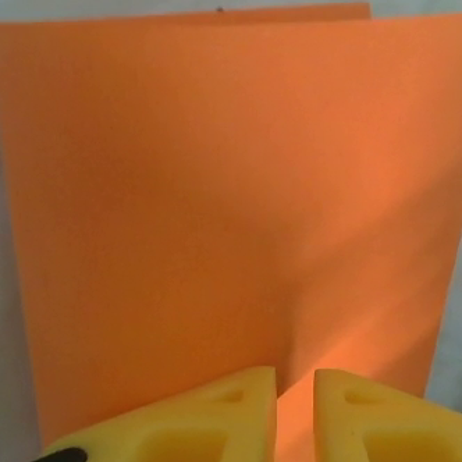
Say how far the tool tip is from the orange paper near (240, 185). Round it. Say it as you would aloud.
Four centimetres.
